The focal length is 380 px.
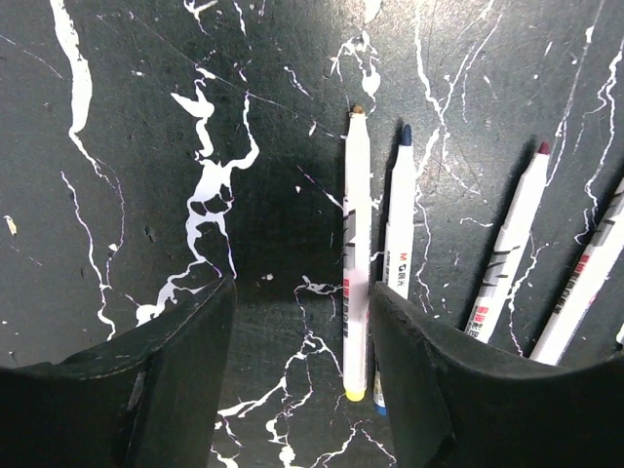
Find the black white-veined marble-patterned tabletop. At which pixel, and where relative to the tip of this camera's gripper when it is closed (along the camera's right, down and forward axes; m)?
[127, 146], offset (-0.059, -0.049, -0.020)

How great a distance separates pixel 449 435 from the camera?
6.5cm

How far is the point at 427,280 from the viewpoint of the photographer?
0.158 meters

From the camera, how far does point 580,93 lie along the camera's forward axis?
12.6 cm

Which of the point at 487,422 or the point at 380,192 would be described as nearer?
the point at 487,422

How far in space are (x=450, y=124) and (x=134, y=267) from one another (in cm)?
12.9

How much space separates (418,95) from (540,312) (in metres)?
0.113

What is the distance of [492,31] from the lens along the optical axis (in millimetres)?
116

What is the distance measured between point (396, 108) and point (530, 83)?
0.146ft

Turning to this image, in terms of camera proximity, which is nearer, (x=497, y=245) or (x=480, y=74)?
(x=480, y=74)

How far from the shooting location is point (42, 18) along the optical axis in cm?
11.1

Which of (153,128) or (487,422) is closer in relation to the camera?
(487,422)

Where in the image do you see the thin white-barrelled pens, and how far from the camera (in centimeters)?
[357,253], 14.0 centimeters

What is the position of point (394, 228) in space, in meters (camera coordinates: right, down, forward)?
(0.032, -0.003, 0.139)

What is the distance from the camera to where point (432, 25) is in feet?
0.378

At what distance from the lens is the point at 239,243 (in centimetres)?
14.7

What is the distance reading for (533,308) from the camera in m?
0.167

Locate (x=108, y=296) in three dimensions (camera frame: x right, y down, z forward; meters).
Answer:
(-0.081, 0.025, 0.157)

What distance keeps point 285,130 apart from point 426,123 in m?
0.048
